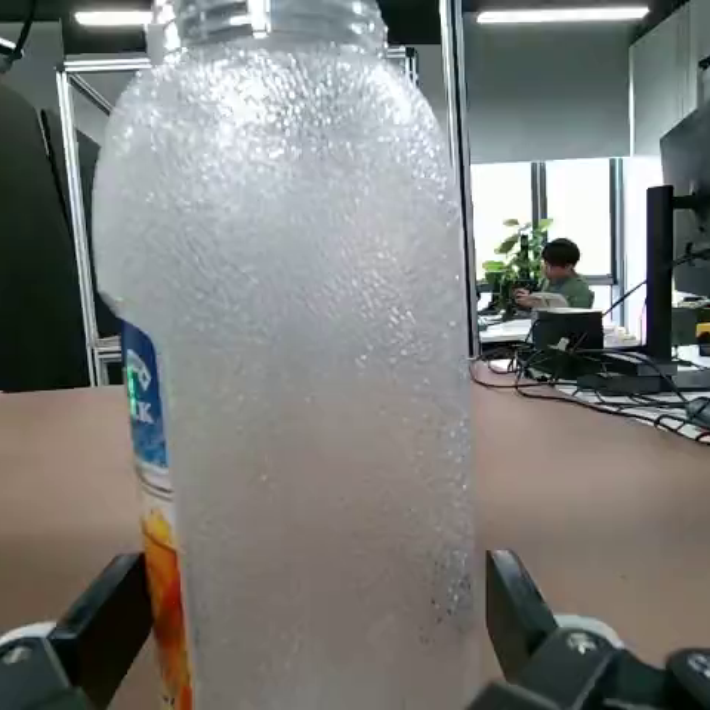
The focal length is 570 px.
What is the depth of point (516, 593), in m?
0.118
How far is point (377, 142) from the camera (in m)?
0.112
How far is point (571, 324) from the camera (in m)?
1.043
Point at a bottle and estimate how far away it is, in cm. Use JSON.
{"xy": [299, 342], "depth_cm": 10.9}
